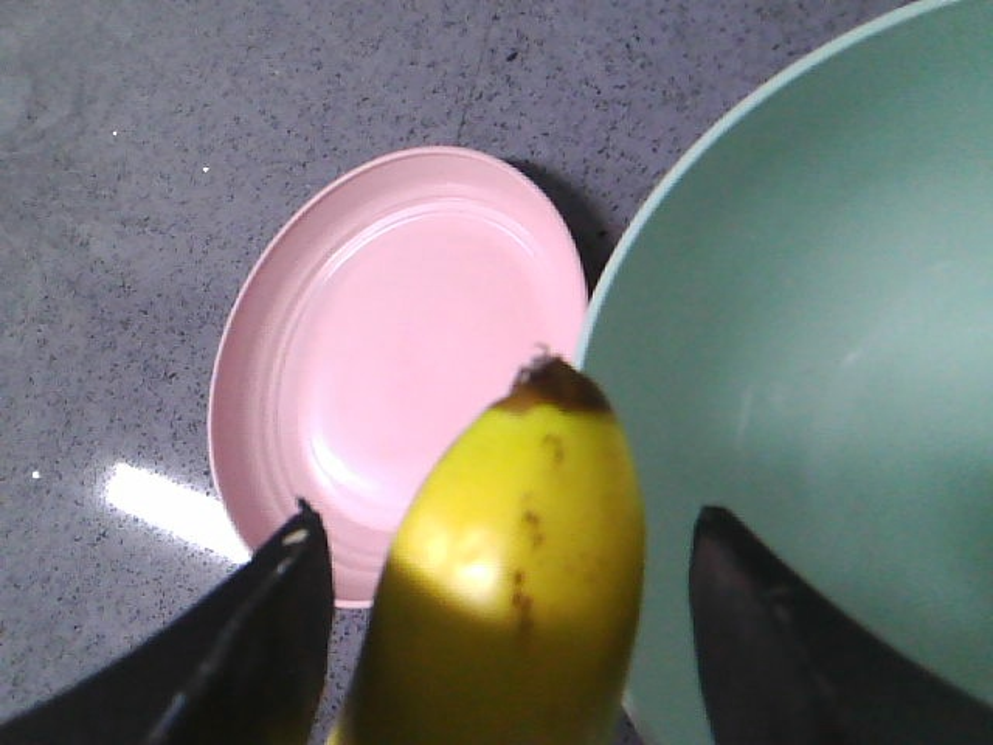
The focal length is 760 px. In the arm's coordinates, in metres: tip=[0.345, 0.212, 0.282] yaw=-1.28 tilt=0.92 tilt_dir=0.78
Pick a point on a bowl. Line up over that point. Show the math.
Bowl: pixel (807, 357)
Spot straight below the gripper: (507, 562)
Error right in the image ~ 0.032 m
Error up in the image ~ 0.072 m
Image right, in the arm's axes = (cos(yaw), sin(yaw)) = (cos(-1.28), sin(-1.28)) = (0.287, -0.958)
Image up, in the arm's axes = (-sin(yaw), cos(yaw)) = (0.958, 0.287)
Move = error right * image right + error up * image up = 0.032 * (0.287, -0.958) + 0.072 * (0.958, 0.287) = (0.078, -0.010) m
Target = tip + move = (0.345, 0.212) + (0.078, -0.010) = (0.423, 0.202) m
Length of the move = sqrt(0.078**2 + (-0.010)**2) = 0.079 m
Lined up already (within 0.02 m)? 0.079 >= 0.02, so no
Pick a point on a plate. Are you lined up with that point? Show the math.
Plate: pixel (390, 357)
Spot straight below the gripper: (507, 562)
Error right in the image ~ -0.139 m
Error up in the image ~ 0.120 m
Image right, in the arm's axes = (cos(yaw), sin(yaw)) = (cos(-1.28), sin(-1.28)) = (0.287, -0.958)
Image up, in the arm's axes = (-sin(yaw), cos(yaw)) = (0.958, 0.287)
Move = error right * image right + error up * image up = -0.139 * (0.287, -0.958) + 0.120 * (0.958, 0.287) = (0.075, 0.168) m
Target = tip + move = (0.345, 0.212) + (0.075, 0.168) = (0.420, 0.380) m
Length of the move = sqrt(0.075**2 + 0.168**2) = 0.184 m
Lined up (within 0.02 m)? 0.184 >= 0.02, so no
